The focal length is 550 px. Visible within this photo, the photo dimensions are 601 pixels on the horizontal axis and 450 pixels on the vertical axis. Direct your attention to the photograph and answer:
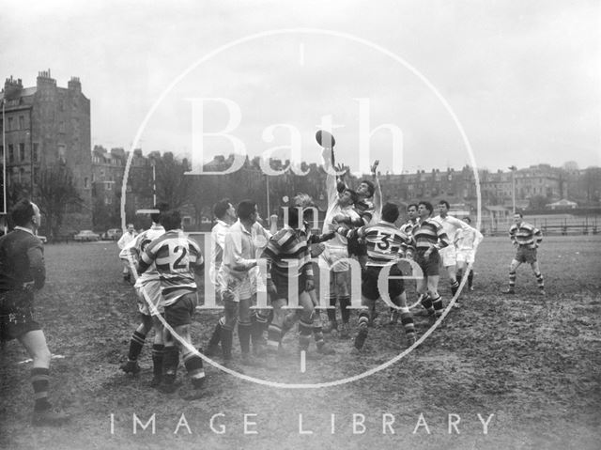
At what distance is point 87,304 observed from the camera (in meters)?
12.1

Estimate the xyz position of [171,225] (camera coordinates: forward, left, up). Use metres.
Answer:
(6.36, 1.48, -0.01)

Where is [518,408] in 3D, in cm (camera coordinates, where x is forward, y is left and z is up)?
(539, -212, -178)

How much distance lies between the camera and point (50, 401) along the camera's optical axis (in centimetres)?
575

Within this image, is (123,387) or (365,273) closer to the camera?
(123,387)

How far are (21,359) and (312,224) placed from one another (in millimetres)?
4388

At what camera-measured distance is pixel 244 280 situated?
7102 mm

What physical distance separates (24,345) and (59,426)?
3.21 feet

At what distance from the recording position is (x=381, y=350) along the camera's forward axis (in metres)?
7.64

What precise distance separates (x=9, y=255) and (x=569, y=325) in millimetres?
8231

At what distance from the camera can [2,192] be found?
8.05 metres

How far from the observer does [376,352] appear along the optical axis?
24.7 feet

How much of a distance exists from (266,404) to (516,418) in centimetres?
239

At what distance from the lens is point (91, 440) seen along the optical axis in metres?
4.80

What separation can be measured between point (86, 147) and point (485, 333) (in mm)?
10130

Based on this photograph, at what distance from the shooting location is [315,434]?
486cm

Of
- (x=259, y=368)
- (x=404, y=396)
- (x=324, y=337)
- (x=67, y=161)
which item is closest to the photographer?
(x=404, y=396)

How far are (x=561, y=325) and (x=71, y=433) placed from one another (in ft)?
24.8

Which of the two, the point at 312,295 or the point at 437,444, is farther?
the point at 312,295

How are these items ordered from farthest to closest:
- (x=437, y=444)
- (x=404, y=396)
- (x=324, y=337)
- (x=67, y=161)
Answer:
(x=67, y=161) > (x=324, y=337) > (x=404, y=396) > (x=437, y=444)

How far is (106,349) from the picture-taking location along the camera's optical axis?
26.3ft

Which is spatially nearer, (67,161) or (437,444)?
(437,444)

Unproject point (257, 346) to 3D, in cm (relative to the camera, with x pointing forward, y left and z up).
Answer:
(764, 59, -167)
